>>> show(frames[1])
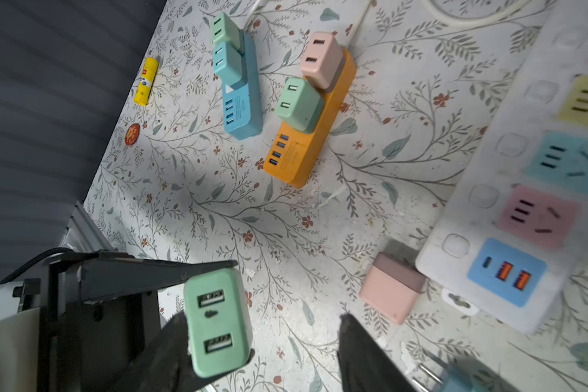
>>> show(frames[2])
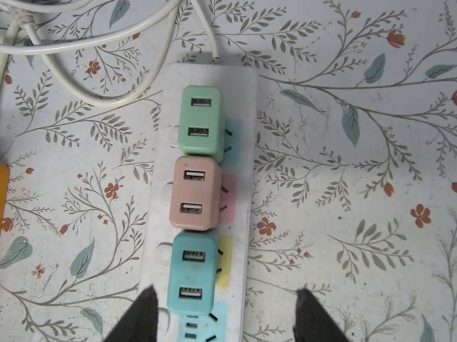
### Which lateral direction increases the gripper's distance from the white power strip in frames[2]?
Right

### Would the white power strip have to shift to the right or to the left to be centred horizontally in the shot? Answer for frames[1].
Left

